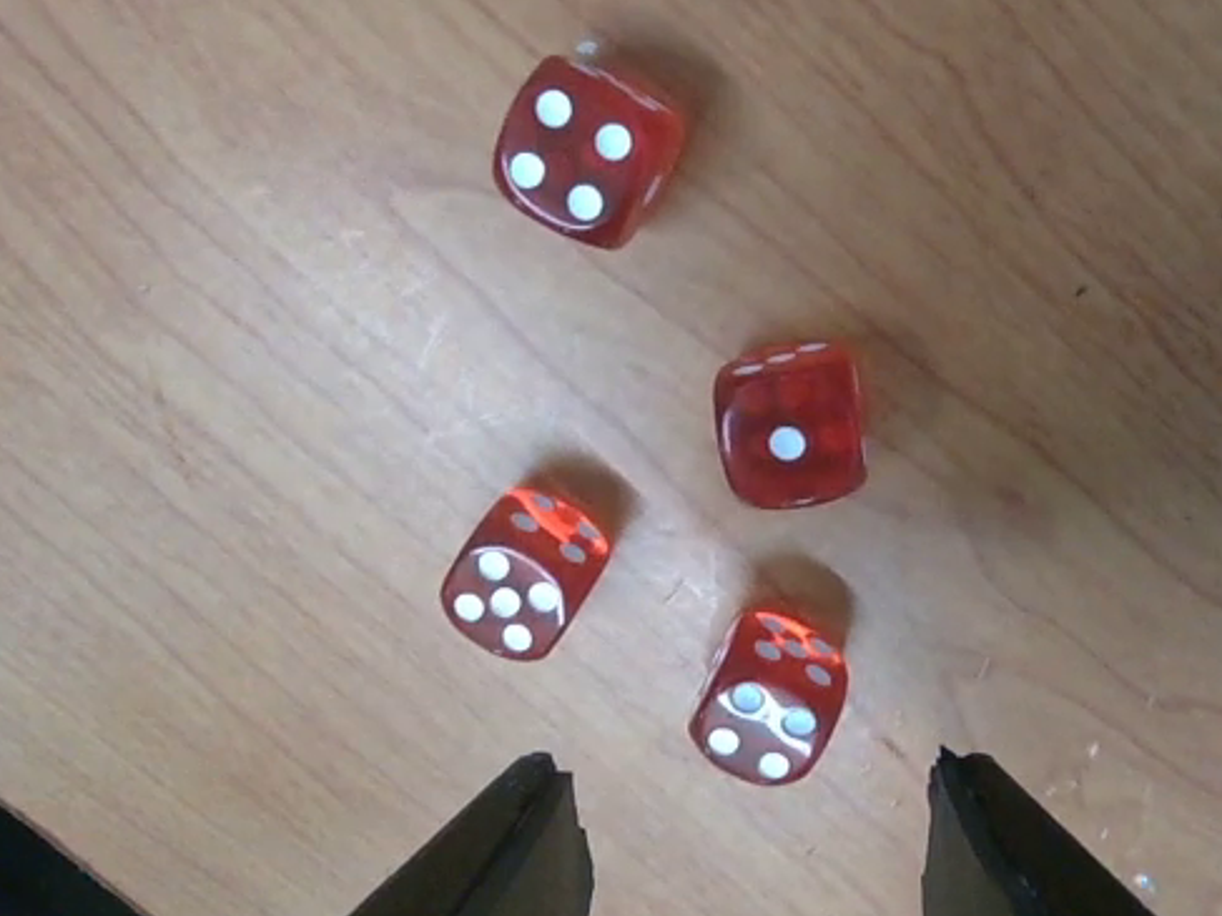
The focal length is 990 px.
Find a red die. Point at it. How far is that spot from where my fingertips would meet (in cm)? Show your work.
Where the fingertips would meet: at (752, 803), depth ≈ 9.5 cm
Red die: at (585, 149), depth ≈ 10.1 cm
Ahead = object depth − fingertip depth = 10.1 − 9.5 = 0.6 cm
Right of the fingertips ≈ -1.7 cm
Down from the fingertips ≈ -6.5 cm
Straight-line distance = √(ahead² + right² + down²) = √(0.6² + (-1.7)² + (-6.5)²) = 6.7 cm
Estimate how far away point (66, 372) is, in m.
0.134
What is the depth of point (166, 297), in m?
0.128
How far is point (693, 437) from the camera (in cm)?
12.6
